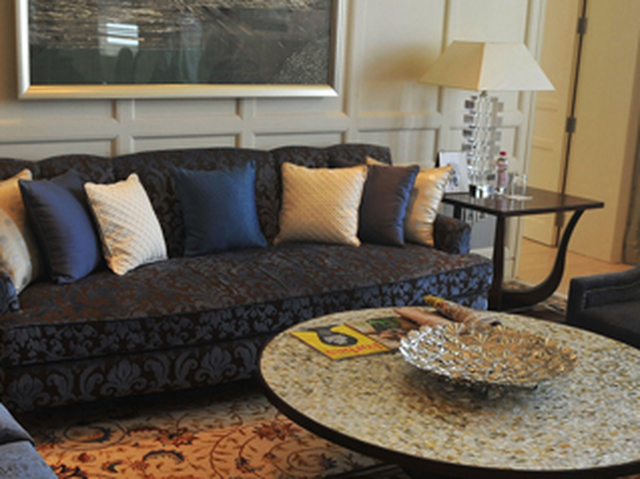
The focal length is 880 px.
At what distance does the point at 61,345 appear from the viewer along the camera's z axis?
114 inches

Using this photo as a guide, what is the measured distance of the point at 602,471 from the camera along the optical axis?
2043mm

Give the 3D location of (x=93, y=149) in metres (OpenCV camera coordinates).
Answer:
(-1.01, -0.40, 3.85)

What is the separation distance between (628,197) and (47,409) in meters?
4.16

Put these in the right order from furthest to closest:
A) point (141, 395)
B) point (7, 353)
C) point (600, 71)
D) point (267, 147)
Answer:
point (600, 71) → point (267, 147) → point (141, 395) → point (7, 353)

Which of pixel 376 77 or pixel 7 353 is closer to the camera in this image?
pixel 7 353

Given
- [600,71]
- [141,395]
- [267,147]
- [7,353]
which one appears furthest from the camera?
[600,71]

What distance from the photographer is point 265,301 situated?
3272mm

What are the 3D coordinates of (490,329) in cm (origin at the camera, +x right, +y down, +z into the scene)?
(52, 28, 272)

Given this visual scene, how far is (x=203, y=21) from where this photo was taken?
399 cm

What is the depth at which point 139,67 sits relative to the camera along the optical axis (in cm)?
385

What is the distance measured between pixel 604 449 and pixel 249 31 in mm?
2690

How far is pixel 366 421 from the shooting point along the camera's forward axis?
2.20 meters

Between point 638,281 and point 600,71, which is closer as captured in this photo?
point 638,281

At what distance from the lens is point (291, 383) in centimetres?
241

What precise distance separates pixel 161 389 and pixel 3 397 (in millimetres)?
558

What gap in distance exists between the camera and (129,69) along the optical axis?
3.83m

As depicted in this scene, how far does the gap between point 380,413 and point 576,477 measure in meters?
0.49

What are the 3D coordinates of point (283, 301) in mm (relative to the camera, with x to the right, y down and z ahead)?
(-139, 236, 3318)

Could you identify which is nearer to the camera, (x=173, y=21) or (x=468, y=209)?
(x=173, y=21)

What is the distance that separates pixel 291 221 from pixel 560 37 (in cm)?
311

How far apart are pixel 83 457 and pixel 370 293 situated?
133 centimetres

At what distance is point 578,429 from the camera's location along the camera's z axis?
7.34 feet
